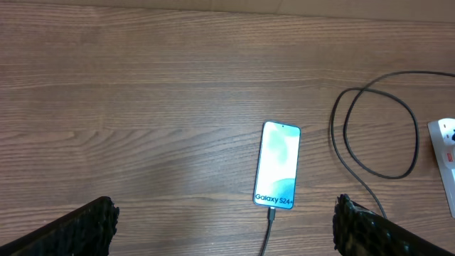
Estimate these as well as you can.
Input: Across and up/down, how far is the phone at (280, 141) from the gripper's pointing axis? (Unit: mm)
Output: Shift 101 mm right and 147 mm down.
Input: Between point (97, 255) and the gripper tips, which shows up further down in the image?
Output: Point (97, 255) is further down in the image.
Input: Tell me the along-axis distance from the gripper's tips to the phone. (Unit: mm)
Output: Approximately 318 mm.
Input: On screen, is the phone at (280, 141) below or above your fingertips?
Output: In the camera image, the phone at (280, 141) is above the fingertips.
